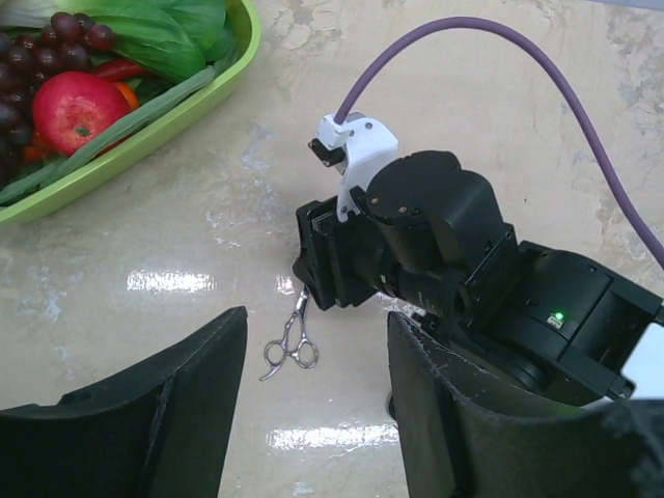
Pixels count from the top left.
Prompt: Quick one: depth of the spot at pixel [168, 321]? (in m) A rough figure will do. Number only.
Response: 0.41

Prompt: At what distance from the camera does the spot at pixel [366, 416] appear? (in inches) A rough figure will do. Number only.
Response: 17

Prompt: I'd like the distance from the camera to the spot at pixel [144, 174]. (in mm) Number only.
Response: 434

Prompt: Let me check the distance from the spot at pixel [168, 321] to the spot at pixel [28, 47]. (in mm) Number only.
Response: 274

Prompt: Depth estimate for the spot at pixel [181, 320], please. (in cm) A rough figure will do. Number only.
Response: 42

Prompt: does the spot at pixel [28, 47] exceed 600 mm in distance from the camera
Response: no

